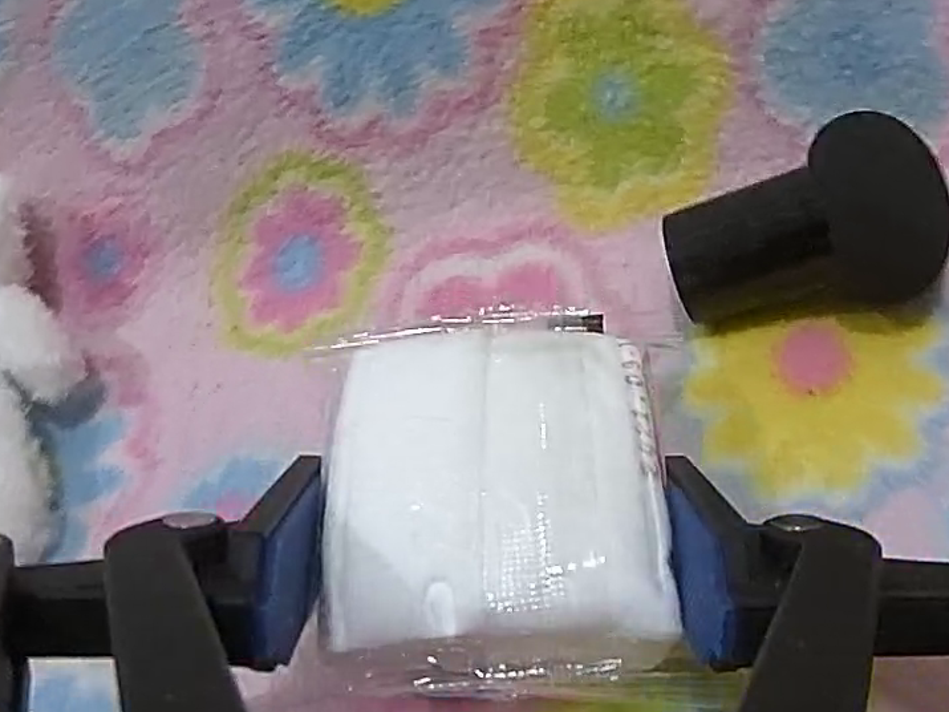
Question: Which side of the black knob would you tap to send it away from the middle of the picture, left or right?
A. left
B. right
Answer: A

Question: If the camera image were flipped horizontally, on which side of the black knob would the small white tissue packet seen at (497,526) appear, right or left?
A. left
B. right
Answer: B

Question: Rotating the picture 90 degrees counterclockwise, which would sit farther right, the black knob or the small white tissue packet seen at (497,526)?
A. the black knob
B. the small white tissue packet
Answer: B

